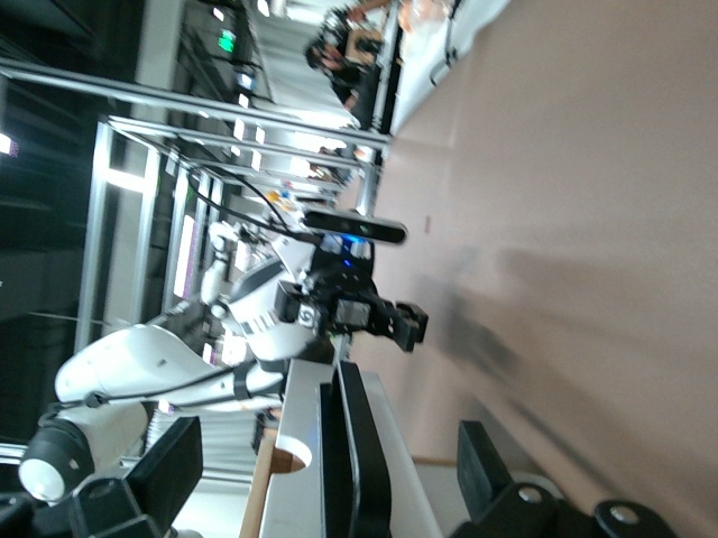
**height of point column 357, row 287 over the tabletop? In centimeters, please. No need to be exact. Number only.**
14

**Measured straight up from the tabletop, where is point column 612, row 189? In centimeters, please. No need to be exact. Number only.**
0

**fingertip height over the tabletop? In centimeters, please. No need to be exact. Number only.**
17

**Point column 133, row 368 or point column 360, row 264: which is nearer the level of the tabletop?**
point column 360, row 264

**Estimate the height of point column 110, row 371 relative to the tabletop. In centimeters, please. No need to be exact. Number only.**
42

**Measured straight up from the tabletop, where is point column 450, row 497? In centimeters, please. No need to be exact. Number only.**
4

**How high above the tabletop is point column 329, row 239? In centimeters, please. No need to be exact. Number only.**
17

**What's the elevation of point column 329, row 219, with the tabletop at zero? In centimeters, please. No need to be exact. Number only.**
17

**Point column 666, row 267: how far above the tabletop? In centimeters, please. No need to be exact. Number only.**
0

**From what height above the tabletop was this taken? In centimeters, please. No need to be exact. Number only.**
19

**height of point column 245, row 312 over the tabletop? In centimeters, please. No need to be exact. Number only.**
25

